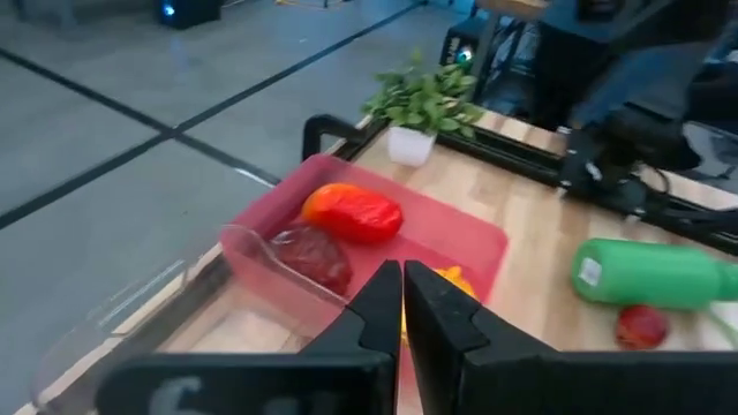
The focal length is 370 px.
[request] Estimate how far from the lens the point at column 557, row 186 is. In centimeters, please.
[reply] around 58.9 cm
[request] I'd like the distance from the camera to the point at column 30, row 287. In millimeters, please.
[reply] around 1277 mm
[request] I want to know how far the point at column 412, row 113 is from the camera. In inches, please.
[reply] around 19.5 in
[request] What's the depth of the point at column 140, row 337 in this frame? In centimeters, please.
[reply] around 32.5 cm
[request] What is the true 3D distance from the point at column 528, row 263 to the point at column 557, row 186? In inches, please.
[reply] around 7.3 in
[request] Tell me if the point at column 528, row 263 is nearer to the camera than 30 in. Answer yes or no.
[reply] yes
